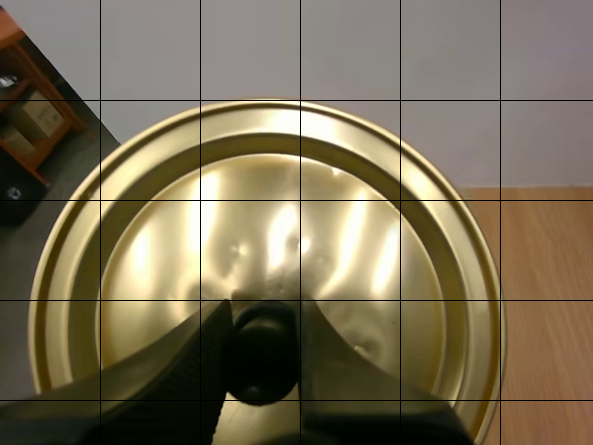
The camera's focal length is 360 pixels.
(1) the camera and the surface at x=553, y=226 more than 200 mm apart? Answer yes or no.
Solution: yes
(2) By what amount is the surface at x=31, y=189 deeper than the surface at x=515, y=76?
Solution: I'd say 1277 mm.
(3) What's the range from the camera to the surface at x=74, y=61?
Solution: The depth is 426 mm.
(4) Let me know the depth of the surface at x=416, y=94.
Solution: Roughly 392 mm from the viewpoint.
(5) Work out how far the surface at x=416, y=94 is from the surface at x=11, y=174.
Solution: About 1820 mm, straight-line.
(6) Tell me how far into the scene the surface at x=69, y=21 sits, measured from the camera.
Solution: The depth is 389 mm.
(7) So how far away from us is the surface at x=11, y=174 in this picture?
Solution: 1557 mm.
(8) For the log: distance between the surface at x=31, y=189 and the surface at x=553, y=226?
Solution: About 1964 mm.
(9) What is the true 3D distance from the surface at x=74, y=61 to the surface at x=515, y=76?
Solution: Approximately 493 mm.
